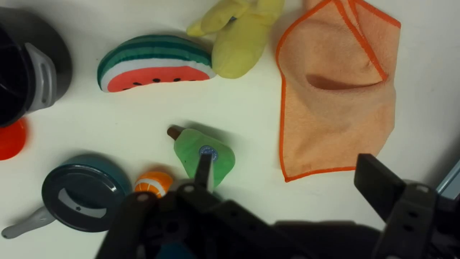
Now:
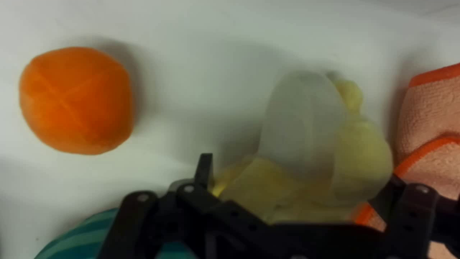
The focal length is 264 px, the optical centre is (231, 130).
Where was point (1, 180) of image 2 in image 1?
[77, 18]
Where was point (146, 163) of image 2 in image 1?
[164, 11]
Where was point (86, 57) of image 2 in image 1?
out of view
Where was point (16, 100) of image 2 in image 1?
out of view
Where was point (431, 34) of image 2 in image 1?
out of view
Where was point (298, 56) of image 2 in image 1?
out of view
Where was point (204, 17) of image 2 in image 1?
out of view
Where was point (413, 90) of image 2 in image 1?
out of view
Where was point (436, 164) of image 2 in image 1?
[323, 15]
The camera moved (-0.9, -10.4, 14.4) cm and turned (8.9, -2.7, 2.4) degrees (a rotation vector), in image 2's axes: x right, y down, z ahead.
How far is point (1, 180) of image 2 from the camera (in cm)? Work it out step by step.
In image 1: (77, 18)
Lens distortion: small
Without the rotation = (77, 18) rotated by (-8.9, 2.7, -2.4) degrees = (97, 72)
Parallax in y = 72 - 180 = -108 px
Pixels from centre = 72 - 130 = -58 px
Depth = (focal length * move down - pixels from centre * move ahead) / parallax = (264 * (-10.4) - (-58) * 14.4) / (-108) = (-2745.6 - (-835.2)) / (-108) = -1910.4 / (-108) = 17.7 cm
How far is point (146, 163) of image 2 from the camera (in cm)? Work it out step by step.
In image 1: (164, 11)
Lens distortion: small
Without the rotation = (164, 11) rotated by (-8.9, 2.7, -2.4) degrees = (177, 61)
Parallax in y = 61 - 163 = -102 px
Pixels from centre = 61 - 130 = -69 px
Depth = (focal length * move down - pixels from centre * move ahead) / parallax = (264 * (-10.4) - (-69) * 14.4) / (-102) = (-2745.6 - (-993.6)) / (-102) = -1752 / (-102) = 17.2 cm
